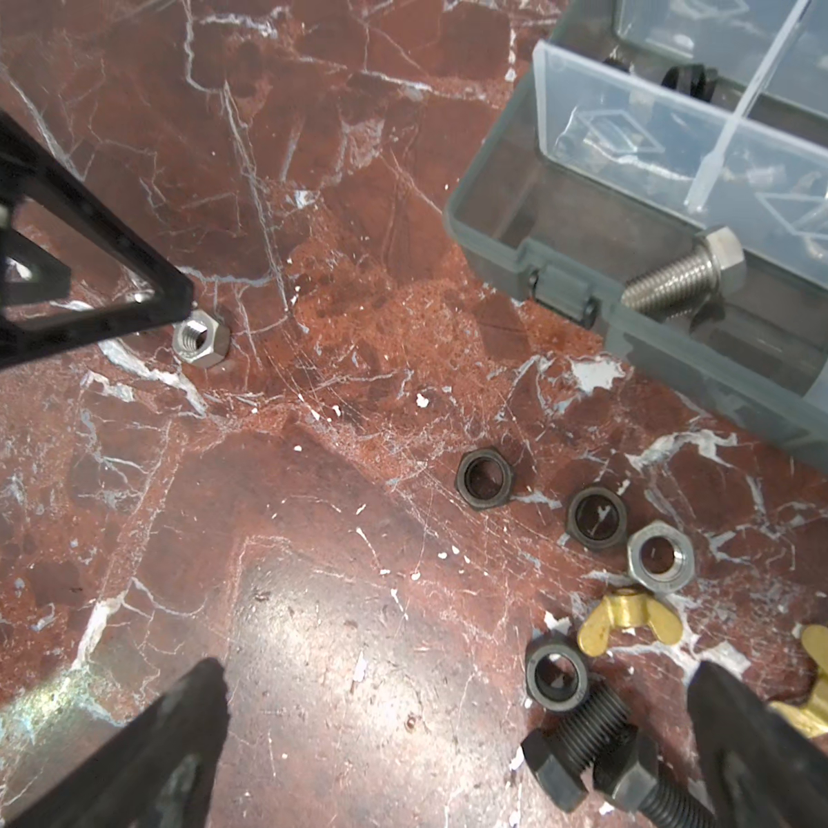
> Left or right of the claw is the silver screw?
Right.
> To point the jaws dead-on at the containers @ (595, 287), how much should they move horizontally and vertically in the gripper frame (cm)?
Right: 5.2 centimeters; up: 5.3 centimeters.
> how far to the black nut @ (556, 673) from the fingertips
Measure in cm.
About 11.3 centimeters.
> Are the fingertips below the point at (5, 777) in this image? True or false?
False.
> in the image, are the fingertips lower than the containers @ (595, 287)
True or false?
True.
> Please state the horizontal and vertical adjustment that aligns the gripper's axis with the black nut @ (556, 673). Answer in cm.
Right: 4.4 centimeters; down: 8.3 centimeters.
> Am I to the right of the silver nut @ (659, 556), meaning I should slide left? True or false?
False.
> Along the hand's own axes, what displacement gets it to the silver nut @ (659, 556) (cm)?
Right: 8.6 centimeters; down: 4.4 centimeters; forward: 8.2 centimeters.
